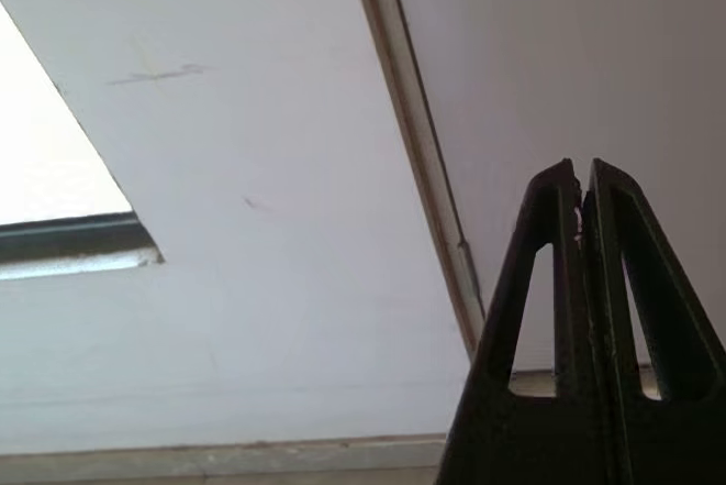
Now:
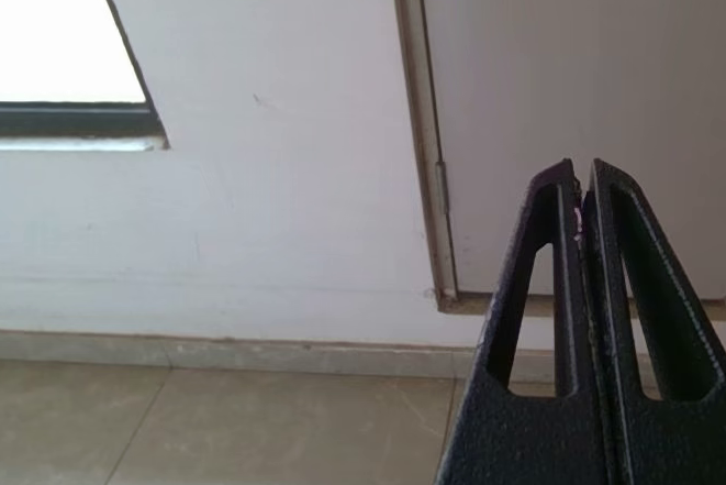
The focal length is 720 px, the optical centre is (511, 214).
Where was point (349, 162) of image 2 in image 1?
[361, 255]
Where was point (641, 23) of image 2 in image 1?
[676, 67]
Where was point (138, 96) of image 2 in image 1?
[124, 206]
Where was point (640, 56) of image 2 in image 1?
[679, 103]
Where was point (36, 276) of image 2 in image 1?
[50, 400]
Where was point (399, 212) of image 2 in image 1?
[423, 301]
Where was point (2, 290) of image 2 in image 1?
[19, 417]
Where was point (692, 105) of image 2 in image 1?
out of view
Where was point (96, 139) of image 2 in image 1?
[85, 258]
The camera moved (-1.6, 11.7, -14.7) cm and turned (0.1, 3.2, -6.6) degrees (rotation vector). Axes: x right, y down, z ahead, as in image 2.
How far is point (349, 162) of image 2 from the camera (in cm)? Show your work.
Same point in image 1: (361, 255)
Lens distortion: small
Corrected for the turn = (361, 255) rotated by (-0.1, -3.2, 6.6) degrees = (315, 237)
Shift in y = 237 - 162 = 75 px
Pixels from centre = 237 - 214 = 23 px
Depth = (focal length * move down - pixels from centre * move ahead) / shift = (720 * 11.7 - 23 * (-14.7)) / 75 = (8424 - (-338.1)) / 75 = 8762.1 / 75 = 116.8 cm
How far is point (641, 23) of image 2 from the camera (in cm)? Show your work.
Same point in image 1: (676, 67)
Lens distortion: small
Corrected for the turn = (676, 67) rotated by (-0.1, -3.2, 6.6) degrees = (650, 87)
Shift in y = 87 - 23 = 64 px
Pixels from centre = 87 - 214 = -127 px
Depth = (focal length * move down - pixels from centre * move ahead) / shift = (720 * 11.7 - (-127) * (-14.7)) / 64 = (8424 - 1866.9) / 64 = 6557.1 / 64 = 102.5 cm
